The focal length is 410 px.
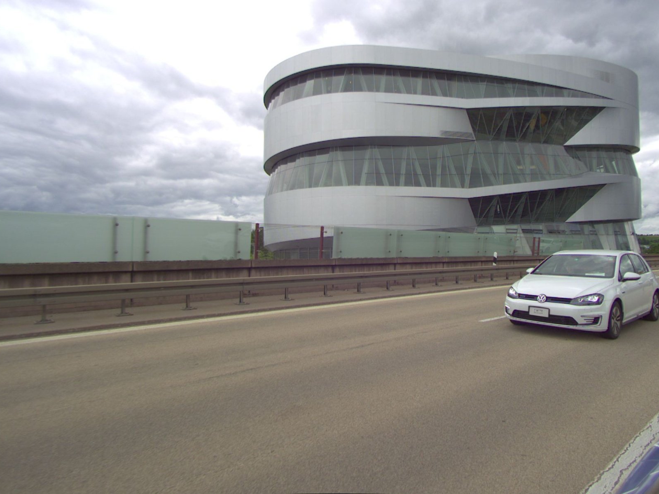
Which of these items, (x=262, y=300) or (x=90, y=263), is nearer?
(x=90, y=263)

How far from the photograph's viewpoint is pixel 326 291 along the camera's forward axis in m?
12.7

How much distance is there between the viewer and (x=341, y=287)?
44.2 ft

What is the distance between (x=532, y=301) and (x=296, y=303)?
5347 millimetres

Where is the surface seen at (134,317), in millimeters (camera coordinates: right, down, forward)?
(-3823, 1323, 8134)

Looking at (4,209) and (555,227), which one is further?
(555,227)

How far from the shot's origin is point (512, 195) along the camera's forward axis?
67970 mm

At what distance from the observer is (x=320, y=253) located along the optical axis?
520 inches

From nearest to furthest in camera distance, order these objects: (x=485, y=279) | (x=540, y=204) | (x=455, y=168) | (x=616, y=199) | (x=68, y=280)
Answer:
(x=68, y=280) < (x=485, y=279) < (x=455, y=168) < (x=540, y=204) < (x=616, y=199)

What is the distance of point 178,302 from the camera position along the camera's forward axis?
33.4ft

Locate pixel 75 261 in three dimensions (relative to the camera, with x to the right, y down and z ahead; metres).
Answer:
(-5.45, 0.29, 8.90)

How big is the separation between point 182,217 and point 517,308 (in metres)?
7.77

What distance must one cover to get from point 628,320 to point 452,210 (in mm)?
60203

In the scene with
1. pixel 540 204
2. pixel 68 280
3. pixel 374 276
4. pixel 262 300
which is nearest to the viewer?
pixel 68 280

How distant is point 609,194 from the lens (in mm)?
76014

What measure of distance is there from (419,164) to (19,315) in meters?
61.2

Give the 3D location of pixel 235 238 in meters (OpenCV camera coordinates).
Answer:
(-2.53, -0.23, 11.07)

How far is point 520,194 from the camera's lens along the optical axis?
68.4m

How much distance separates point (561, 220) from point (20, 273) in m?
82.9

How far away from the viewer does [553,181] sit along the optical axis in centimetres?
6912

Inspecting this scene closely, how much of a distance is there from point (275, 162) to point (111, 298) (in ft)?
223

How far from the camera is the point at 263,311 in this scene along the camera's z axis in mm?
9353

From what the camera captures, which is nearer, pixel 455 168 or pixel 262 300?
pixel 262 300
